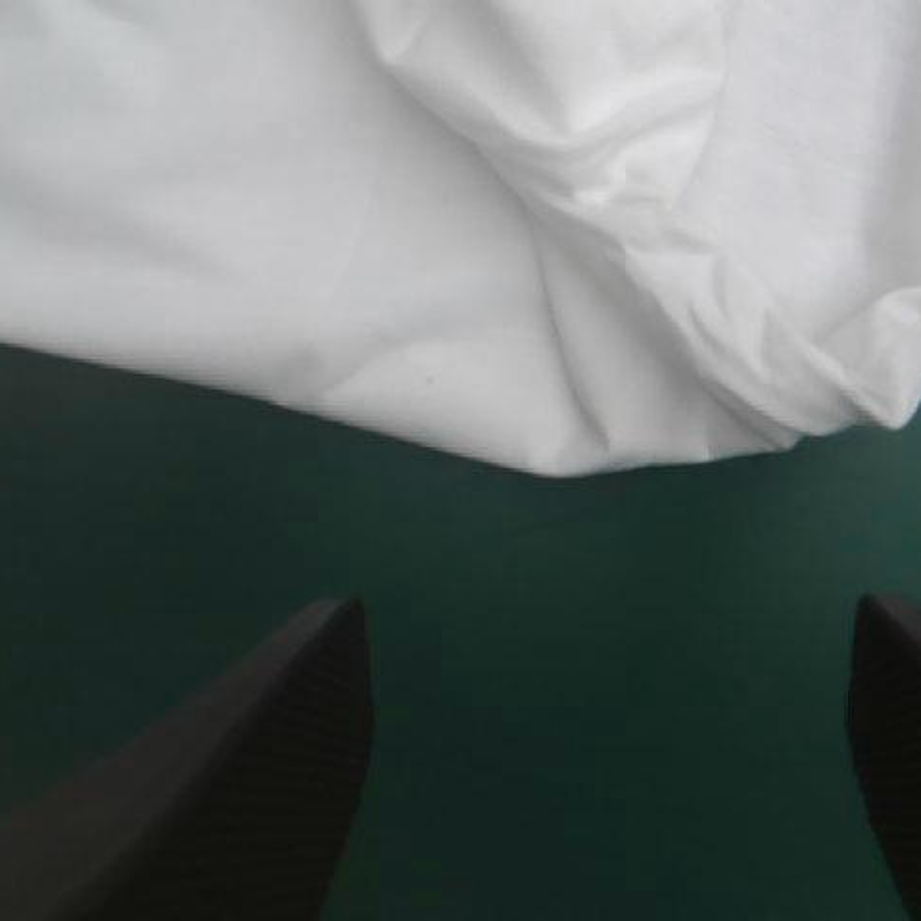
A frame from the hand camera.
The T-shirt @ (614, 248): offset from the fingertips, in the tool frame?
Right: 0.004 m; up: 0.031 m; forward: 0.123 m.
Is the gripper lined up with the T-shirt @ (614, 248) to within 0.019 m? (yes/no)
No.
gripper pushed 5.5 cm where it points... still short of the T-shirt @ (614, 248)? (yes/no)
Yes.
